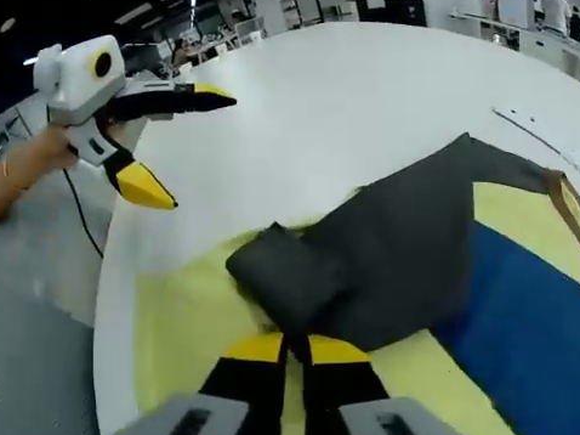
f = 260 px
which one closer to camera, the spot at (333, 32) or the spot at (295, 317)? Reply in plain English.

the spot at (295, 317)

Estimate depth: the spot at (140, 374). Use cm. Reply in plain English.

Its depth is about 15.0 centimeters.

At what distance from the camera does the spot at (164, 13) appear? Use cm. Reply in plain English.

Maybe 397.7 centimeters.

